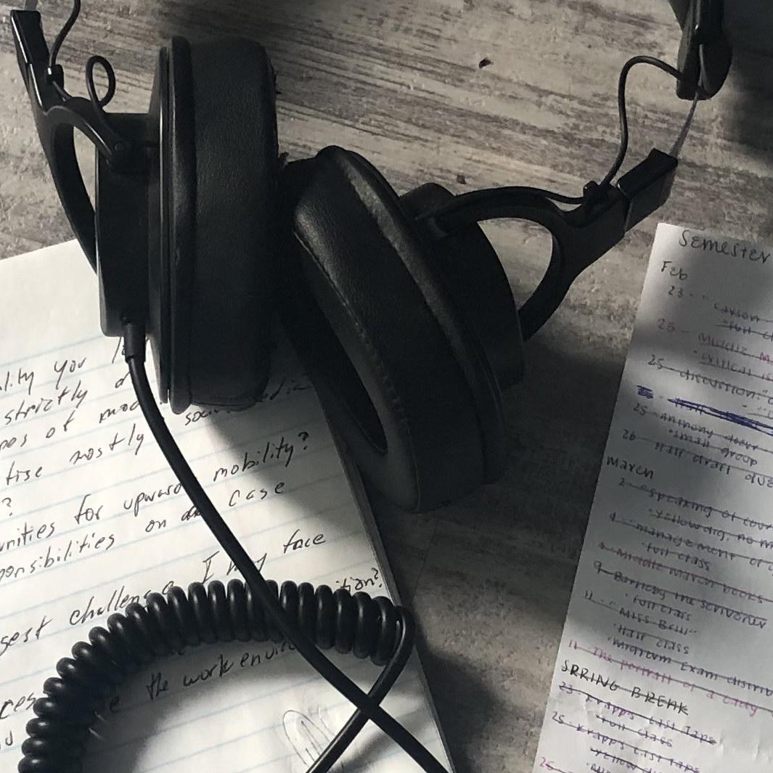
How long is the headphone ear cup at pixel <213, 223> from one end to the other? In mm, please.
My estimate is 95 mm.

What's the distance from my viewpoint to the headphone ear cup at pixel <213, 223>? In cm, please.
Somewhere near 48.9 cm.

